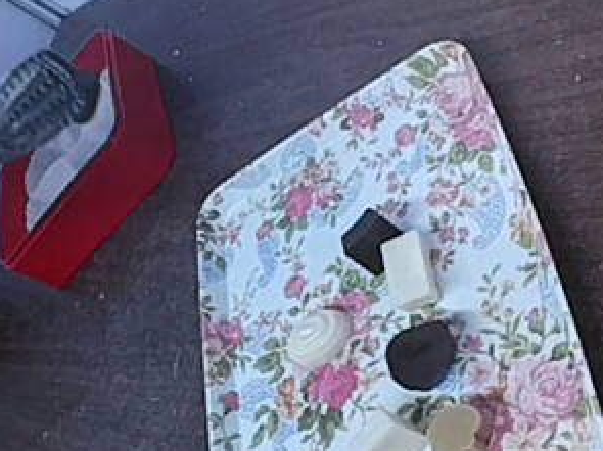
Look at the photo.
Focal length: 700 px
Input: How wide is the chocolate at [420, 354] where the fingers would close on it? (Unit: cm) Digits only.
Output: 3.2
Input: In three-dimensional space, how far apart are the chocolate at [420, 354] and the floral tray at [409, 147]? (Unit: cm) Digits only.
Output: 12.8
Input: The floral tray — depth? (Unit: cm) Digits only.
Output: 37.8
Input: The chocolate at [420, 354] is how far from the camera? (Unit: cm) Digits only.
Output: 30.6
